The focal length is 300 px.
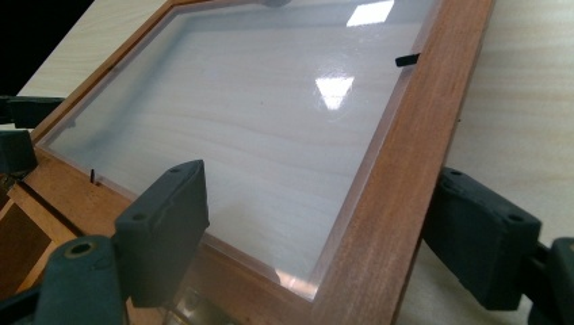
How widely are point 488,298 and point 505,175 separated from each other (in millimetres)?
65

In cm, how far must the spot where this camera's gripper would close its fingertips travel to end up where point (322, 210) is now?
2.9

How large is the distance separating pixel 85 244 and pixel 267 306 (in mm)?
44

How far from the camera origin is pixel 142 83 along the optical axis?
26.3cm

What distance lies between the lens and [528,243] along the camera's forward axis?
0.199 ft

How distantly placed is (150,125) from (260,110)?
0.10 m

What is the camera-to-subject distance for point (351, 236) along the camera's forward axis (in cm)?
7.5

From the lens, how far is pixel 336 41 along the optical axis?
0.599 ft

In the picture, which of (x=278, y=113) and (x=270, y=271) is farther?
(x=278, y=113)

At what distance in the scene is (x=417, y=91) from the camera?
0.298ft

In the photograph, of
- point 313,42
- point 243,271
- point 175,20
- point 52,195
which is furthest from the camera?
point 175,20

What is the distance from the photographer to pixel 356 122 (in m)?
0.15

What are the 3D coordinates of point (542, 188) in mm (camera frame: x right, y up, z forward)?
(91, -10, 104)

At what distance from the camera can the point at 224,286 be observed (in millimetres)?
80

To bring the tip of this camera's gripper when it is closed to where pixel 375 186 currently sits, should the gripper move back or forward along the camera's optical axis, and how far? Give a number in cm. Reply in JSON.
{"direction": "back", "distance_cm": 3.2}

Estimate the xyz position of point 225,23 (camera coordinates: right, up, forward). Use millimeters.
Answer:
(-52, 118, 250)

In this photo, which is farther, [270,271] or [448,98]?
[270,271]

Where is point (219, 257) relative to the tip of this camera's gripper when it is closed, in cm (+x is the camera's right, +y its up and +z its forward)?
(-2.8, -2.1, -2.7)

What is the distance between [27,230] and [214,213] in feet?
0.35

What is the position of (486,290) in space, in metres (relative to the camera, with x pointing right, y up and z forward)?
(0.045, -0.029, 0.065)

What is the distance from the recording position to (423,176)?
7.5 centimetres

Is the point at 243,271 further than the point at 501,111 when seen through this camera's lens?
No

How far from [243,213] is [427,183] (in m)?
0.10

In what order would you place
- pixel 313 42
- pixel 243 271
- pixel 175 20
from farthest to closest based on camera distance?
pixel 175 20 → pixel 313 42 → pixel 243 271

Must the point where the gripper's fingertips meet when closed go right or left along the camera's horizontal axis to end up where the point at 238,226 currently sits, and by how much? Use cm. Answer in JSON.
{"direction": "left", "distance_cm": 3.3}

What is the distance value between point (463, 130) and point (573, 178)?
38 mm

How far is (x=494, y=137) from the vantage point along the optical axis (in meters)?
0.12
